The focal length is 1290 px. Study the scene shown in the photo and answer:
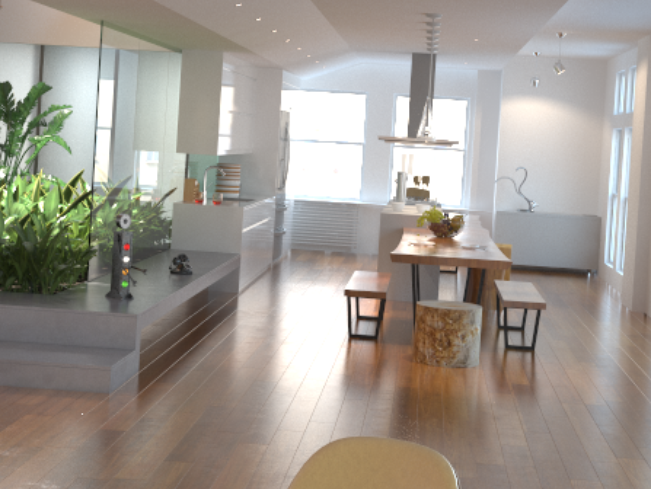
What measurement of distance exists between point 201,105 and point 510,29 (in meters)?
3.08

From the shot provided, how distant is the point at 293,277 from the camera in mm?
13883

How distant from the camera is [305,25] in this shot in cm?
1094

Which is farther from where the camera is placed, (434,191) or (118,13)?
(434,191)

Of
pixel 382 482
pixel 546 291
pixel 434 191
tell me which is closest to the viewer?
pixel 382 482

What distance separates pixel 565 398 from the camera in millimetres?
8036

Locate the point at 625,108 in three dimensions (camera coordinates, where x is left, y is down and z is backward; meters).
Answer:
(-3.41, -1.55, -14.54)

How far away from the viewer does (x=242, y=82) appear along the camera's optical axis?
13.4 m

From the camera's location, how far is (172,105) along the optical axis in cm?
1194

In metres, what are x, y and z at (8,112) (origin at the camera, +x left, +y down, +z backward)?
(2.94, -1.23, -11.97)

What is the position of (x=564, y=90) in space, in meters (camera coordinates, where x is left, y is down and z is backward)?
(-3.05, -1.96, -16.35)

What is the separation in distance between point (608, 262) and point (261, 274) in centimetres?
441

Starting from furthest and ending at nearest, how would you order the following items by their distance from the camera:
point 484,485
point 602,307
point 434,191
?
point 434,191 > point 602,307 > point 484,485

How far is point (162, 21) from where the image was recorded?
903 centimetres

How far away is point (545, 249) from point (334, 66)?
3.50m

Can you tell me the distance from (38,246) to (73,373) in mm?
1488

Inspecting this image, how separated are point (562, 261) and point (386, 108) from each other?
311 centimetres

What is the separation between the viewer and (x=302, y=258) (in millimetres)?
16075

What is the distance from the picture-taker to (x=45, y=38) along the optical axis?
42.0 feet

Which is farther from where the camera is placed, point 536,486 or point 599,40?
point 599,40

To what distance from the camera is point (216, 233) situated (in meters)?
12.2

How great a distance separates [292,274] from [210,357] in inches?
215

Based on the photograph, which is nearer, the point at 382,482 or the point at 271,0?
the point at 382,482
